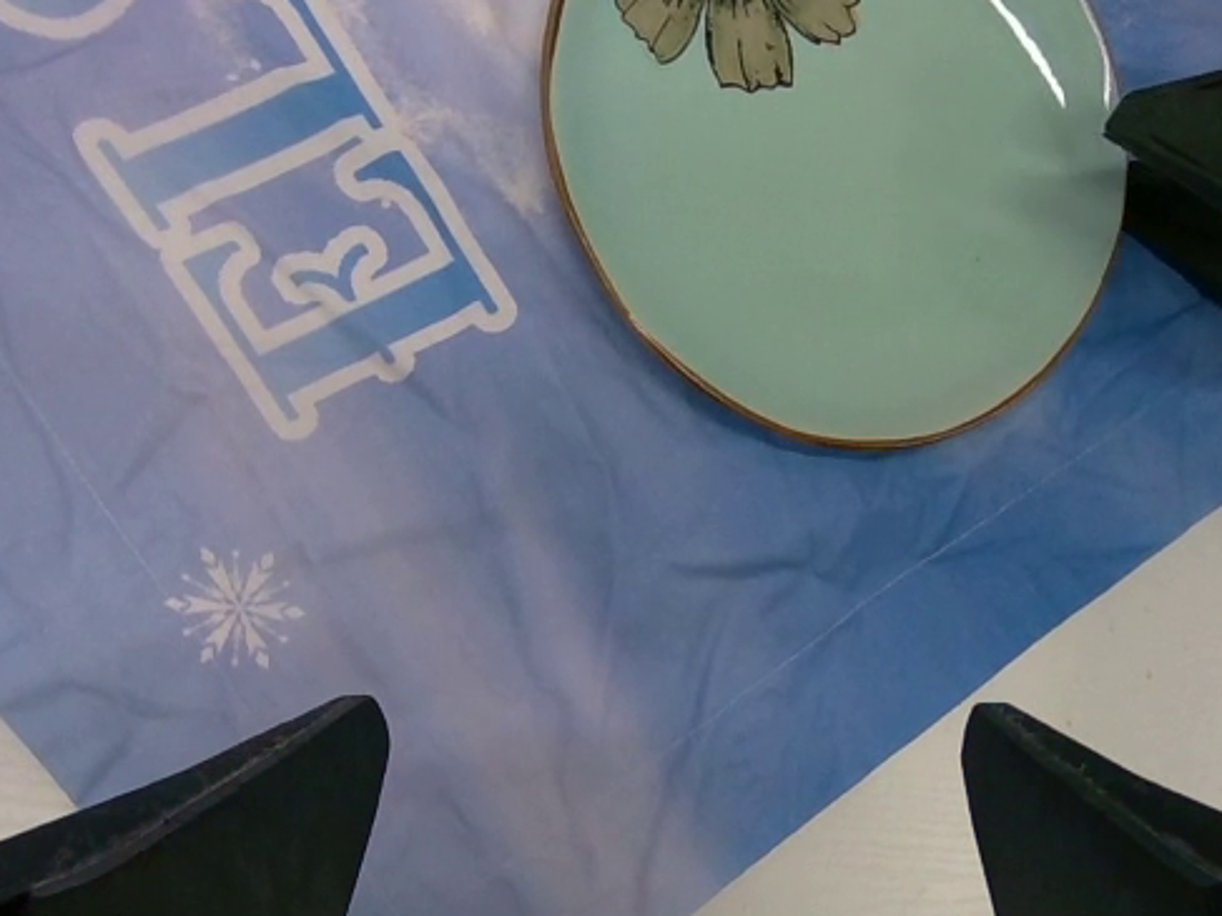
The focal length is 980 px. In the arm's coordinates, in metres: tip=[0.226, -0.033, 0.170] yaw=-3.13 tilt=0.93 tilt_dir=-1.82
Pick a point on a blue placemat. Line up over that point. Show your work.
Blue placemat: pixel (673, 568)
Where the gripper would land: (524, 665)
Offset right in the picture ≈ 0.045 m
Offset up in the picture ≈ 0.030 m
Picture right, in the arm's axes = (cos(yaw), sin(yaw)) = (cos(-3.13), sin(-3.13)) = (-1.000, -0.012)
Picture up, in the arm's axes = (-sin(yaw), cos(yaw)) = (0.012, -1.000)
Move = offset right * picture right + offset up * picture up = 0.045 * (-1.000, -0.012) + 0.030 * (0.012, -1.000) = (-0.045, -0.031) m
Target = tip + move = (0.226, -0.033) + (-0.045, -0.031) = (0.181, -0.064) m
Distance to move = sqrt((-0.045)^2 + (-0.031)^2) = 0.055 m
Lined up before the move (within 0.02 m)? 0.055 >= 0.02, so no
